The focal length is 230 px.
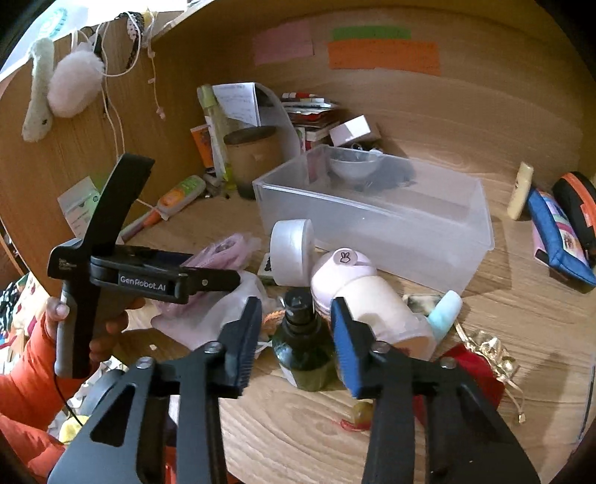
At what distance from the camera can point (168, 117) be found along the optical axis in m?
0.353

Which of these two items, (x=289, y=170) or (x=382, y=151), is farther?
(x=382, y=151)

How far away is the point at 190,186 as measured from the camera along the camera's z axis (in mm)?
413

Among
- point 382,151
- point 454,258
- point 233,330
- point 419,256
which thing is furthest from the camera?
point 382,151

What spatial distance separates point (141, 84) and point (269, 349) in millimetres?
479

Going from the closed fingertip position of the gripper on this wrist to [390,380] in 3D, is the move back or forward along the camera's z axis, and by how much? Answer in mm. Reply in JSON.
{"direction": "back", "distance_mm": 70}

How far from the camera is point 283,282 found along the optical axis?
20.5 centimetres

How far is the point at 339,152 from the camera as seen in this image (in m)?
0.334

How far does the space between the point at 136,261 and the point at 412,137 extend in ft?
1.441

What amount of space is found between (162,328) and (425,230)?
0.773 ft

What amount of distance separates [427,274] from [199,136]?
1.572 ft

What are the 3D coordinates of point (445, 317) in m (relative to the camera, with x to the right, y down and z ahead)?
(0.124, 0.058, 0.154)

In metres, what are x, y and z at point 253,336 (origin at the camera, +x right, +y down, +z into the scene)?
(-0.018, 0.038, 0.092)

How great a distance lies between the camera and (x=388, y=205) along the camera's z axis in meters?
0.326

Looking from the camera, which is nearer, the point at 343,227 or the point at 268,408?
the point at 268,408

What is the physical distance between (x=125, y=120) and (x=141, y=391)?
0.441 m

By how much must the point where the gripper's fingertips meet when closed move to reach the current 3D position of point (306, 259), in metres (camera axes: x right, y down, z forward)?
(0.009, -0.026, 0.064)

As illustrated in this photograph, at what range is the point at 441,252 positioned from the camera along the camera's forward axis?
0.170 metres

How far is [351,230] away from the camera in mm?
222

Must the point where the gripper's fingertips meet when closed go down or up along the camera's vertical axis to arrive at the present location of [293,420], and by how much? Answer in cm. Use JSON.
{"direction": "down", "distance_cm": 8.6}

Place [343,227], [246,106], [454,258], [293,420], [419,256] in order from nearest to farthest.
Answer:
[293,420] < [454,258] < [419,256] < [343,227] < [246,106]

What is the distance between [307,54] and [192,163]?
1.093 ft

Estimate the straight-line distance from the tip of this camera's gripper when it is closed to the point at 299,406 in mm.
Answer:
79

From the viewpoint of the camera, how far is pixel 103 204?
0.120 meters

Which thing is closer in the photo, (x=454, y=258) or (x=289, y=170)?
(x=454, y=258)

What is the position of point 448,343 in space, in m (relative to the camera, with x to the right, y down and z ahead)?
(0.132, 0.083, 0.153)

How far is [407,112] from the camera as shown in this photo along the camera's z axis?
32.0 cm
